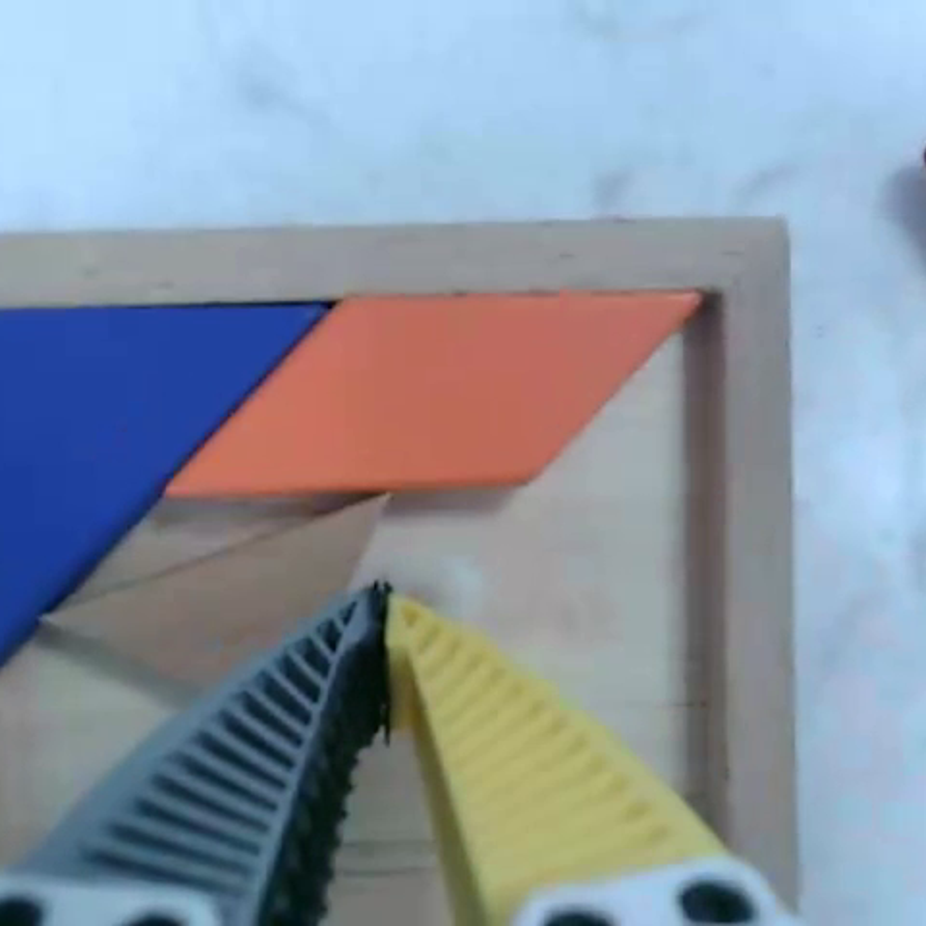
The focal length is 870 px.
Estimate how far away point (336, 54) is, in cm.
12.3
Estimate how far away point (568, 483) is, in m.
0.12
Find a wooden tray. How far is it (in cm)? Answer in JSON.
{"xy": [631, 573], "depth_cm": 12.4}
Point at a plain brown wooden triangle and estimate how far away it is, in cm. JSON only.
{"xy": [190, 622], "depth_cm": 11.9}
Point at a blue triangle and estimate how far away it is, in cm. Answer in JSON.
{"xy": [85, 406], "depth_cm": 11.3}
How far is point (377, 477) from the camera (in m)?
0.12
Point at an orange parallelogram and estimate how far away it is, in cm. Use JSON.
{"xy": [408, 390], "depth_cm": 11.5}
